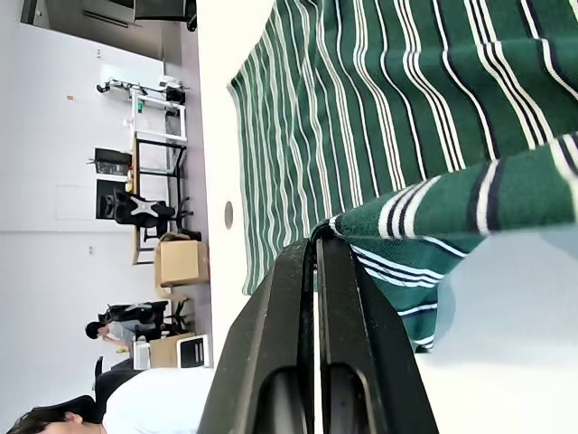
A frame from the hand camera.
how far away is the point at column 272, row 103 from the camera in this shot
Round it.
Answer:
34 centimeters
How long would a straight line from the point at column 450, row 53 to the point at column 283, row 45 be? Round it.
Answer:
23 centimeters
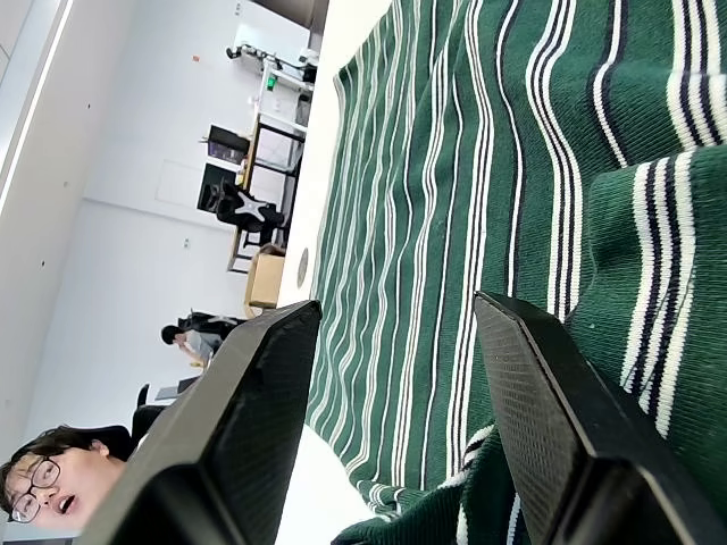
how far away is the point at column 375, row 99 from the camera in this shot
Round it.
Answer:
32 centimeters
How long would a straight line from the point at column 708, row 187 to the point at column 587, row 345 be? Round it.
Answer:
4 centimeters
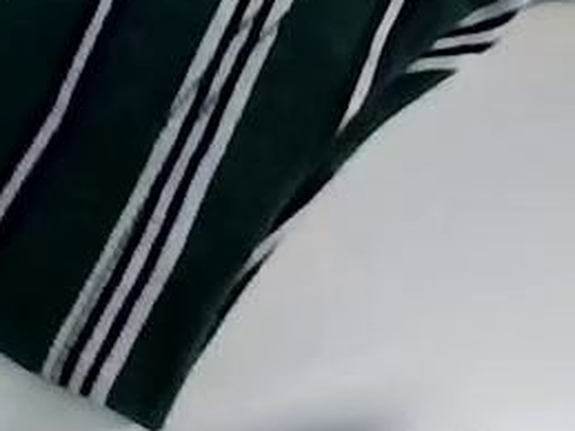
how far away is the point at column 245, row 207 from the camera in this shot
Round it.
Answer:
12 centimeters
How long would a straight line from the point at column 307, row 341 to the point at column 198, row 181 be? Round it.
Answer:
3 centimeters
